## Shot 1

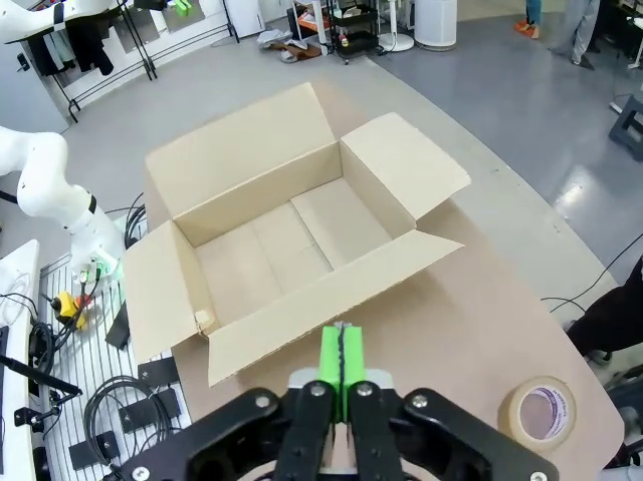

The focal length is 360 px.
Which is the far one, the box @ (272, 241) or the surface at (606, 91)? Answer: Farther: the surface at (606, 91)
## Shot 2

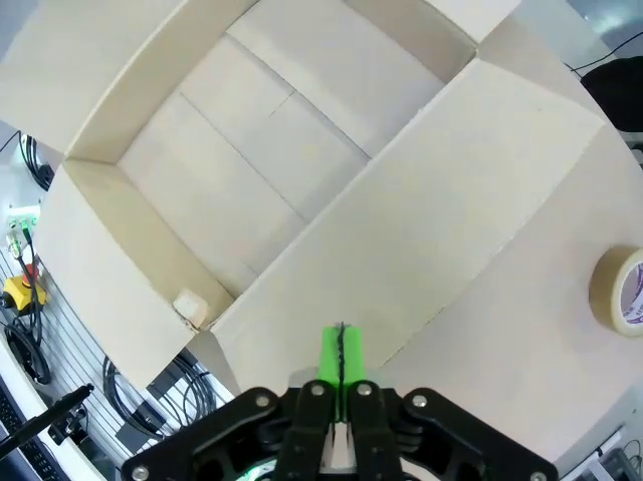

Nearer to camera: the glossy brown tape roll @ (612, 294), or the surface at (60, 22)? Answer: The closer one is the surface at (60, 22).
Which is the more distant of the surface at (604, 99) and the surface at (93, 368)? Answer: I'd go with the surface at (604, 99).
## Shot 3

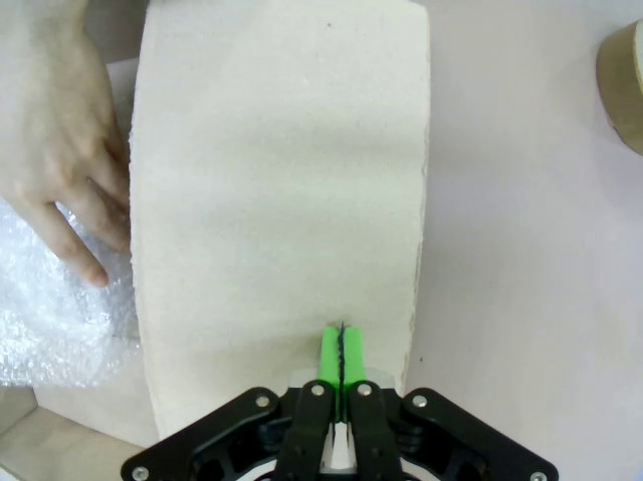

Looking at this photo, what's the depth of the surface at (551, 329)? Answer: That's 0.23 metres.
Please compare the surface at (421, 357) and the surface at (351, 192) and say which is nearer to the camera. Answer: The surface at (351, 192), it seems.
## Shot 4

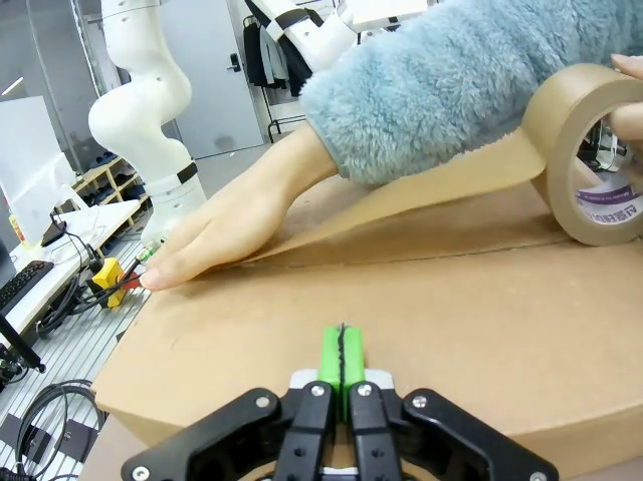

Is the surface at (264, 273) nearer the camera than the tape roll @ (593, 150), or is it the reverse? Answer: That's the surface at (264, 273).
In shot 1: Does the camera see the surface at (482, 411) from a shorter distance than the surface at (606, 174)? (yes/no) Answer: Yes
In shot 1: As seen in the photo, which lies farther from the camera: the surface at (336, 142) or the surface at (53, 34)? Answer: Looks like the surface at (53, 34).
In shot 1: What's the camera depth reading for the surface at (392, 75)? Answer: Maybe 2.55 metres.
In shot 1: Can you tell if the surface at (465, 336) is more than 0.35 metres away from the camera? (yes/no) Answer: Yes
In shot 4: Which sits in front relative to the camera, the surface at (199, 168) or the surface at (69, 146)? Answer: The surface at (69, 146).
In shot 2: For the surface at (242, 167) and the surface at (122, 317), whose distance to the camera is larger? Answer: The surface at (242, 167).
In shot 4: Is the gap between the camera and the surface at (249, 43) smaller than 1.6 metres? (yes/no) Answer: No
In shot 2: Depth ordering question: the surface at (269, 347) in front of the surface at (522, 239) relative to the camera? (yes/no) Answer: Yes
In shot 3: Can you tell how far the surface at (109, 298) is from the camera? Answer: Maybe 0.25 metres.
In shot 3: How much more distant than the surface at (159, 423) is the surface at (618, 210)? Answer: That's about 0.06 metres.
